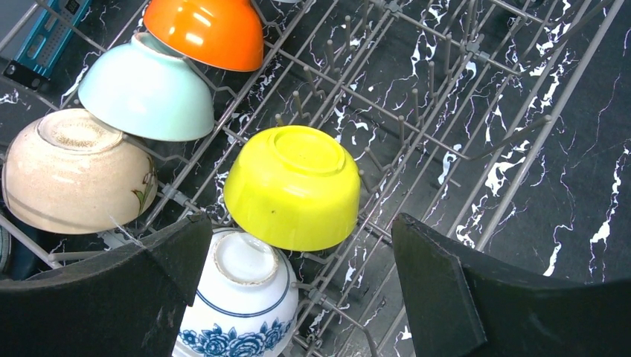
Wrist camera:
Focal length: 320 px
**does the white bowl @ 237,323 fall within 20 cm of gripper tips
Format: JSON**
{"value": true}

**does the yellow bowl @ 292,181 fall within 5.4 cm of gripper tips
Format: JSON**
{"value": false}

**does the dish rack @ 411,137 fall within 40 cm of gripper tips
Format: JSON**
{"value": true}

